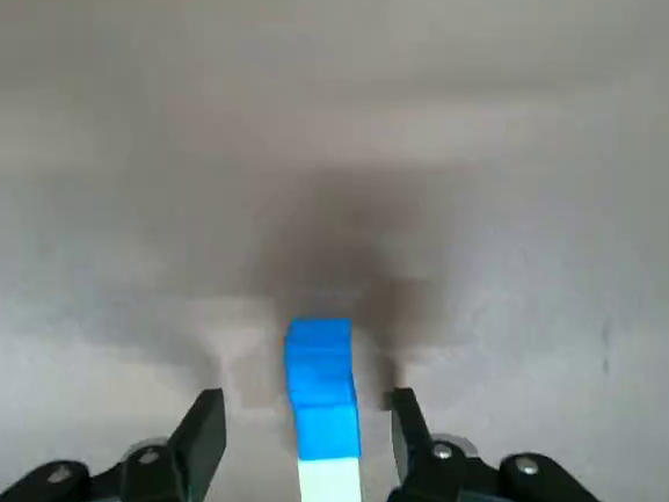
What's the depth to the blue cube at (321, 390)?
12.7cm
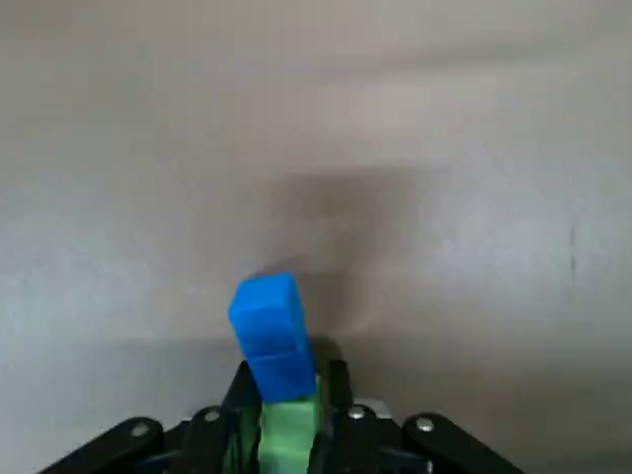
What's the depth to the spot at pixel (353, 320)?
15.0cm
